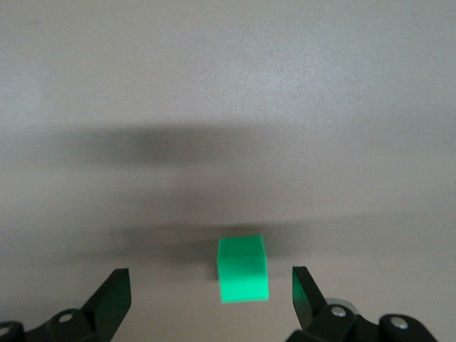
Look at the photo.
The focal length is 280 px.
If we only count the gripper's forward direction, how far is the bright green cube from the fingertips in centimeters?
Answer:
about 3.4 cm
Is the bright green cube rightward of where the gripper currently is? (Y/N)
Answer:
Y
